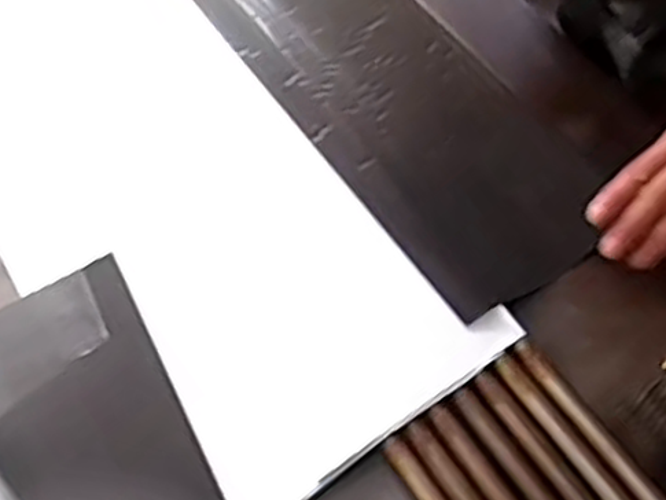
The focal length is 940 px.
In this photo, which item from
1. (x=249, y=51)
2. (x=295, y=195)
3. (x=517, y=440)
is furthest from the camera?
(x=249, y=51)

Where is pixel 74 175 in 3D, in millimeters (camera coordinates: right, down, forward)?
(-218, -66, 835)

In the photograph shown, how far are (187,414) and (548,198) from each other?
0.318 meters

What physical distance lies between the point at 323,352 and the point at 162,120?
0.281 meters

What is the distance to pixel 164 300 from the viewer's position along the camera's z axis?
0.752 meters

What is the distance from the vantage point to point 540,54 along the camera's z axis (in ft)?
2.785

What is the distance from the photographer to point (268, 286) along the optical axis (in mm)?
741

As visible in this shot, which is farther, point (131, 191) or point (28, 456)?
point (131, 191)

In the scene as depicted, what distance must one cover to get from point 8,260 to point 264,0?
0.332 m

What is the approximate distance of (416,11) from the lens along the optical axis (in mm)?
859

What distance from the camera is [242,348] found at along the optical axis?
2.361 ft

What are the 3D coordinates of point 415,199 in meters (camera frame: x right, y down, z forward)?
(0.068, -0.041, 0.751)

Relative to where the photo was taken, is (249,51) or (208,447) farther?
(249,51)

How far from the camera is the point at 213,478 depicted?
2.209 ft

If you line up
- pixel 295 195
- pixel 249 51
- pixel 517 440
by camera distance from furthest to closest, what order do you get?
1. pixel 249 51
2. pixel 295 195
3. pixel 517 440

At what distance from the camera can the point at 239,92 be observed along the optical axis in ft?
2.743

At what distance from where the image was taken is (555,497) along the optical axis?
611mm

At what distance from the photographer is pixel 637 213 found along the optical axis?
2.205 ft

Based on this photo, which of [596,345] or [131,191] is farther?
[131,191]

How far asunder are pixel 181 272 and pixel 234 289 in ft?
0.154

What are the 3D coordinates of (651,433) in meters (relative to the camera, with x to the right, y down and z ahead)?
(0.217, 0.124, 0.631)

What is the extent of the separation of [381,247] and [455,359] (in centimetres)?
11.0

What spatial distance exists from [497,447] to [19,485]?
32.1cm
